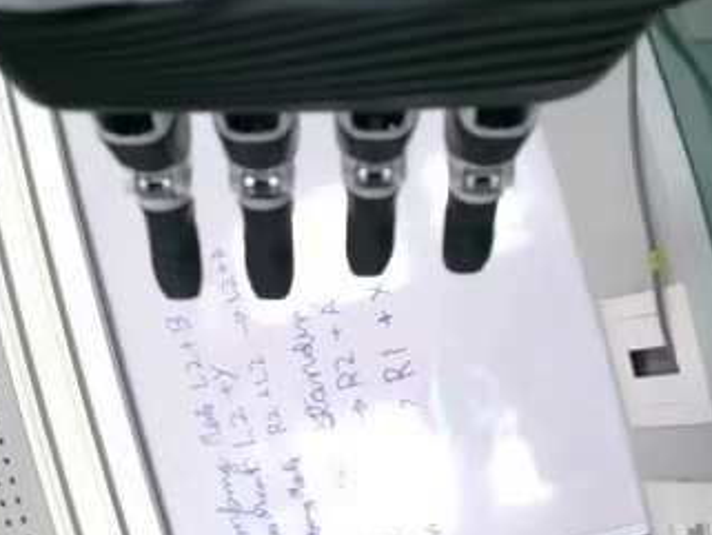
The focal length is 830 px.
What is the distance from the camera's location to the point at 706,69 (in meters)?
0.525

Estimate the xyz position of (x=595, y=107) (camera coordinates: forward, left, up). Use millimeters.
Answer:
(580, -170, 114)

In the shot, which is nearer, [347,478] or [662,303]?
[662,303]

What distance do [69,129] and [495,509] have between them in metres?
0.492

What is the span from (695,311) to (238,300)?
0.359 m

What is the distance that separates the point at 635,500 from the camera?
23.84 inches

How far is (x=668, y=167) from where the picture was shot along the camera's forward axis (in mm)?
547

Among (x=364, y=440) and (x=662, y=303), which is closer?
(x=662, y=303)

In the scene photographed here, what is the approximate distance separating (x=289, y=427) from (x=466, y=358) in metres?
0.158

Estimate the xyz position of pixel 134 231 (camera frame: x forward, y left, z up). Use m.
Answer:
(0.709, 0.191, 0.032)

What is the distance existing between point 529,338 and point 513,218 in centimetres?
9.1

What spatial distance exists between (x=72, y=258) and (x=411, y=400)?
31.9cm

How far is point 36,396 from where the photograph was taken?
0.704 metres

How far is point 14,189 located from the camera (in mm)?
715

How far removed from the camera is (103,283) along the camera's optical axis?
0.713 metres

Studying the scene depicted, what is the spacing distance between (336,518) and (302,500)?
0.031 m

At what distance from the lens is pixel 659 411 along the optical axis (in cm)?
57.2

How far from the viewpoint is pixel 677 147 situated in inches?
21.38

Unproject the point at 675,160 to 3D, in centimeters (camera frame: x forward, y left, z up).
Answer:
(54.5, -21.6, 7.3)

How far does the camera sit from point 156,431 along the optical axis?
0.698 metres

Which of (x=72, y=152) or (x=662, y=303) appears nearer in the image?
(x=662, y=303)
